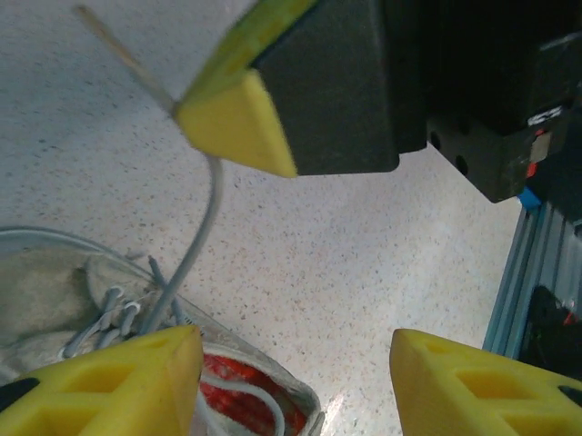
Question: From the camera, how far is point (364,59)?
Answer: About 88 mm.

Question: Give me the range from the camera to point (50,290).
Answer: Around 214 mm.

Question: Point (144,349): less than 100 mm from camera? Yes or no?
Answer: yes

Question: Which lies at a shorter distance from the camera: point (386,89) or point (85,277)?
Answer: Point (386,89) is closer to the camera.

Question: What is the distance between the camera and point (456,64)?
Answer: Estimated at 94 mm.

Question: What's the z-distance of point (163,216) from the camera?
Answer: It's about 305 mm away.

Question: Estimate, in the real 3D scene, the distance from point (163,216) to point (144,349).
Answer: roughly 243 mm

